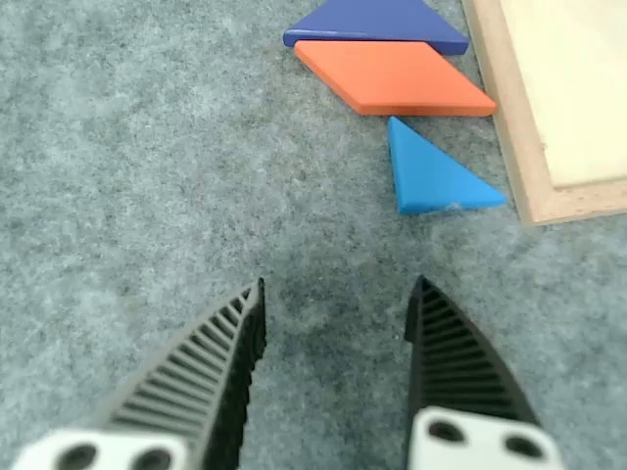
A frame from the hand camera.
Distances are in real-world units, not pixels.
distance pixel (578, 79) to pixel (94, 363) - 191 mm
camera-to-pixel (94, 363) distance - 145 mm
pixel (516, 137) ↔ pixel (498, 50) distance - 34 mm
